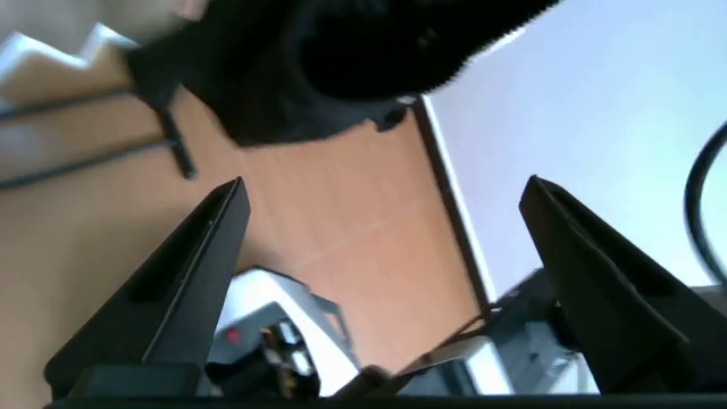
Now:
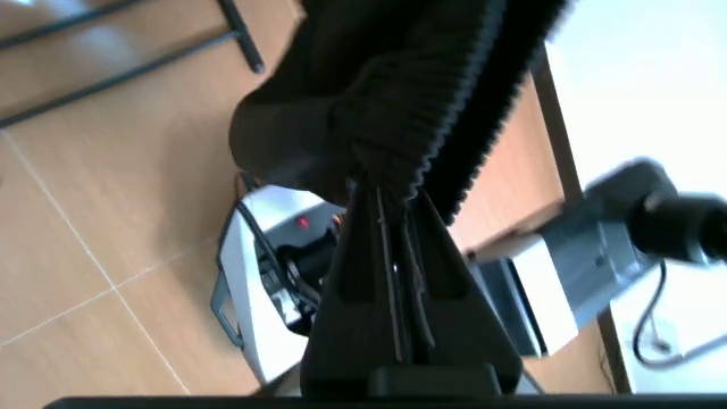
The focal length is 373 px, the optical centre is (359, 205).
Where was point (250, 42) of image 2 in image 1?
[186, 151]
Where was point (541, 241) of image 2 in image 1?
[487, 341]
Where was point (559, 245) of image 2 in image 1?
[501, 345]
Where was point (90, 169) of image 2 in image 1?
out of view
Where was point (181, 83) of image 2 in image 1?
[103, 187]
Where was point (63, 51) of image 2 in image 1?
out of view
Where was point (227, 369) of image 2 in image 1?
out of view
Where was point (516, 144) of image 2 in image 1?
[430, 251]
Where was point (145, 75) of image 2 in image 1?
[63, 177]
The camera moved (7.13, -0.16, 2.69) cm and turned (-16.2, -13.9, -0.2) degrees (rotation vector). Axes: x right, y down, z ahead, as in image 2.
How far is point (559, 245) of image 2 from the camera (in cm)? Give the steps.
Match in image 1: (501, 345)
Lens distortion: small
With the camera's turn undone = (501, 345) rotated by (16.2, 13.9, 0.2) degrees = (603, 244)
Shift in x = 603 − 559 = 44 px
Pixels from centre = 603 − 359 = 244 px
Depth = (focal length × move right − pixels from centre × move ahead) / shift = (373 × 7.13 − 244 × 2.69) / 44 = (2659.49 − 656.36) / 44 = 2003.13 / 44 = 45.5 cm
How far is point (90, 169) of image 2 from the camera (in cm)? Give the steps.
Match in image 1: out of view, so can't triangulate
Depth ≈ 100.4 cm
